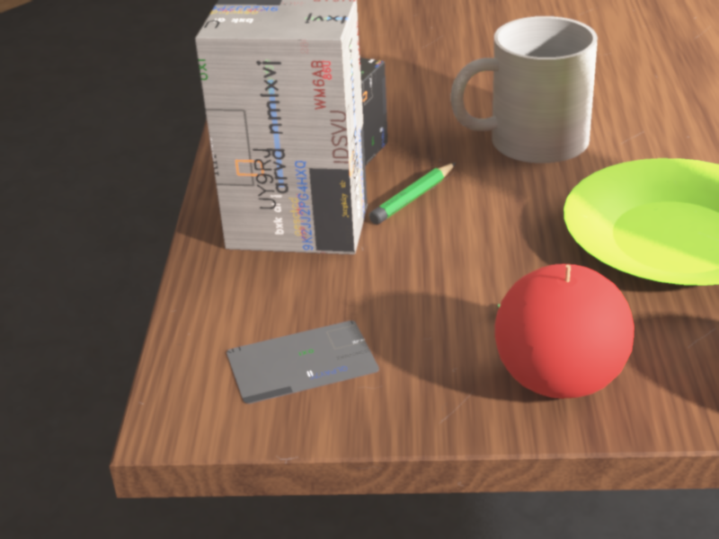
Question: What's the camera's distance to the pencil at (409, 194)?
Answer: 84.6 cm.

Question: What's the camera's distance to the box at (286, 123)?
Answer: 74.6 cm.

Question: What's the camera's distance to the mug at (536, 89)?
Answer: 85.5 cm.

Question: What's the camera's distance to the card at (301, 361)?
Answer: 70.9 cm.

